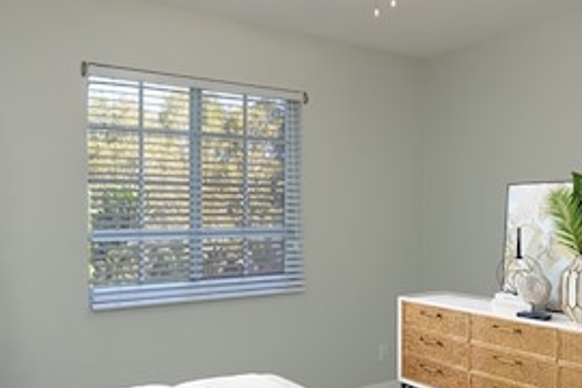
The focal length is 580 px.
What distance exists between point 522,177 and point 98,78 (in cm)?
285

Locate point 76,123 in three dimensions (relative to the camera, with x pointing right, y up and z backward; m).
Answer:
(-1.24, 0.40, -3.34)

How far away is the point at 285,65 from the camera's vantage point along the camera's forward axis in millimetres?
4123

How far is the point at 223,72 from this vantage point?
385 centimetres

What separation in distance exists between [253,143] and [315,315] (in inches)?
52.4

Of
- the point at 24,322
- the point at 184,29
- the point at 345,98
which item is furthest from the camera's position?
the point at 345,98

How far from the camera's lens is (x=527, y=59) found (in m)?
4.00

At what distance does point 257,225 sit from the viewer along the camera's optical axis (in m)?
4.00

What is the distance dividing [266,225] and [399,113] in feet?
4.91

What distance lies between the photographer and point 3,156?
3.13 meters

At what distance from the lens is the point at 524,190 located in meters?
3.86

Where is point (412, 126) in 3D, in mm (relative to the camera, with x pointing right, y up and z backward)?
(991, 543, -4741)

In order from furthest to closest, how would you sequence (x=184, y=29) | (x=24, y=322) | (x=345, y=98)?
(x=345, y=98), (x=184, y=29), (x=24, y=322)

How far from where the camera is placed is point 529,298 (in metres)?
3.48

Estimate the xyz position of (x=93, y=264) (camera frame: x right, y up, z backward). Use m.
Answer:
(-1.17, -0.42, -3.39)

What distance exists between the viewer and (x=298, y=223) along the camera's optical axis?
13.6ft

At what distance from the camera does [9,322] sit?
10.1 ft

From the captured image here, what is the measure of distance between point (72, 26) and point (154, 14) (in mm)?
507

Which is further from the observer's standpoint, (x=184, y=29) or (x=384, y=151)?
(x=384, y=151)

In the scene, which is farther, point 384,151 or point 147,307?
point 384,151

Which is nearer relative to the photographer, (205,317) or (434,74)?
(205,317)

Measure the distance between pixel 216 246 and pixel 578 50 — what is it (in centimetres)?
263

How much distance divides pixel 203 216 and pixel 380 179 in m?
1.51
